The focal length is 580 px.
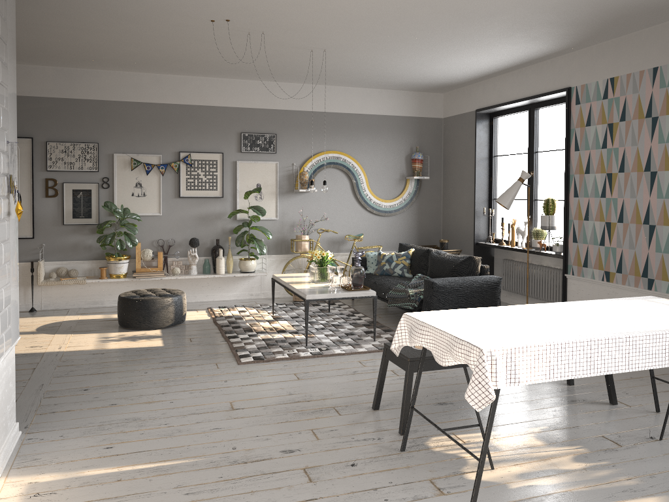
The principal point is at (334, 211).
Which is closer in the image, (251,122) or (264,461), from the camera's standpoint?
(264,461)

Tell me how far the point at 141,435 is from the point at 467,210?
5.80 metres

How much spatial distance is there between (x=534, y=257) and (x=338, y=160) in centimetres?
298

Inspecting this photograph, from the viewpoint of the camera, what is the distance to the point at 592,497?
281 cm

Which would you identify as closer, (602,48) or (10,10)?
(10,10)

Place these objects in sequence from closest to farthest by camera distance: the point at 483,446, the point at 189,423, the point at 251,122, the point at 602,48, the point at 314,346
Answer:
the point at 483,446
the point at 189,423
the point at 314,346
the point at 602,48
the point at 251,122

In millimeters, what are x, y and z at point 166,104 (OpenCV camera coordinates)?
(-2191, -1393, 7558)

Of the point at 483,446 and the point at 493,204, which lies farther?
the point at 493,204

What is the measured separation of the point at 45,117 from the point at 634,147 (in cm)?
661

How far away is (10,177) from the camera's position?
318cm

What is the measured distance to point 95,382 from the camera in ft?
14.6

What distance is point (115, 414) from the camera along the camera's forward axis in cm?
382

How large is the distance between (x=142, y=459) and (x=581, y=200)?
4.93 meters

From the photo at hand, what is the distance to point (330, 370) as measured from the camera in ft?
15.7

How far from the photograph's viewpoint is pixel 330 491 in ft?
9.33

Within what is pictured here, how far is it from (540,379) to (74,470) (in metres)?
2.43

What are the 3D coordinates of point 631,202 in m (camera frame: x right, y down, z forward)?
(2.82, -0.09, 5.50)

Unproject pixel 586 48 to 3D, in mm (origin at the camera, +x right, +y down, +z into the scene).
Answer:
(2630, -1706, 6036)

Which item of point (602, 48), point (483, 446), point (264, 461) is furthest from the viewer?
point (602, 48)

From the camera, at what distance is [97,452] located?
326 centimetres

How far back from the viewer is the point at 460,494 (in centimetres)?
283

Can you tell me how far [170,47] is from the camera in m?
6.13

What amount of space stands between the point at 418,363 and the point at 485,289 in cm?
267
